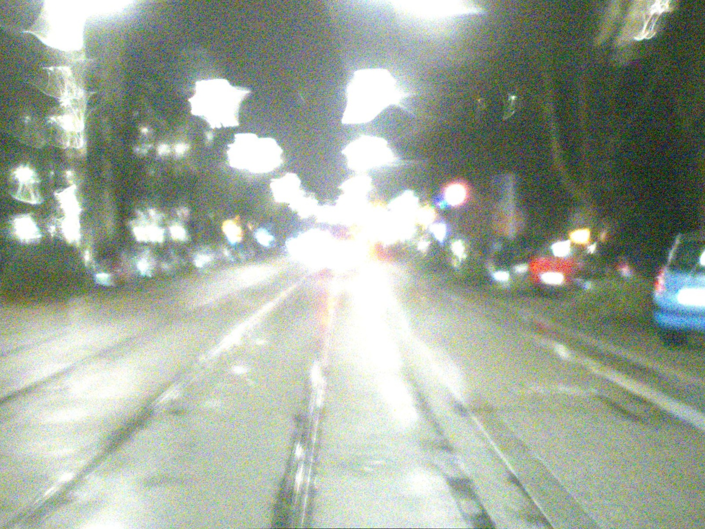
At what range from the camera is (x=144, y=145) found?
62.3 meters

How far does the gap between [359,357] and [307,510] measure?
11010 millimetres

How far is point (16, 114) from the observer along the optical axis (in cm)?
5223

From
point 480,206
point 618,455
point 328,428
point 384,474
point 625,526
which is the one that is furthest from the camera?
point 480,206

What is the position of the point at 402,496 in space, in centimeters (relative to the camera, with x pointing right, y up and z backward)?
(31, -143, -938)

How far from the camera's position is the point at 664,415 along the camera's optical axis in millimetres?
13228

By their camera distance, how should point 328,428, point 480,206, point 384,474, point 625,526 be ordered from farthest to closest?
point 480,206 > point 328,428 > point 384,474 > point 625,526

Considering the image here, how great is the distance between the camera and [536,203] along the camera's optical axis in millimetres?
57869

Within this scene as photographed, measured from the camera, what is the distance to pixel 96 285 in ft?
170

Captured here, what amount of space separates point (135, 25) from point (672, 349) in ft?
117

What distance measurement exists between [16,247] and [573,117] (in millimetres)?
21229

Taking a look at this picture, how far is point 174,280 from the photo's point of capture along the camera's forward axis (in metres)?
69.6

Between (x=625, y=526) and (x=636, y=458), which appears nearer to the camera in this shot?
(x=625, y=526)

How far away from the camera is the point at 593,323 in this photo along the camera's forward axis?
2503cm

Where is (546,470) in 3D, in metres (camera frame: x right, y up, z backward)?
(1.29, -1.37, -10.07)

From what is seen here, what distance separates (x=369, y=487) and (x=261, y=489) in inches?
26.1

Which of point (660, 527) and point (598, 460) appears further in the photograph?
point (598, 460)

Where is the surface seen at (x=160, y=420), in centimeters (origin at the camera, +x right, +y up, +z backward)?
(-164, -132, -1293)

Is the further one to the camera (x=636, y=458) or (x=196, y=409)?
(x=196, y=409)

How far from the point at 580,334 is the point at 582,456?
14708 mm

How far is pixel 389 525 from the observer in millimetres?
8144

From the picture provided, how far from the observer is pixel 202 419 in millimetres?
13142

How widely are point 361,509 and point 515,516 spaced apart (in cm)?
87
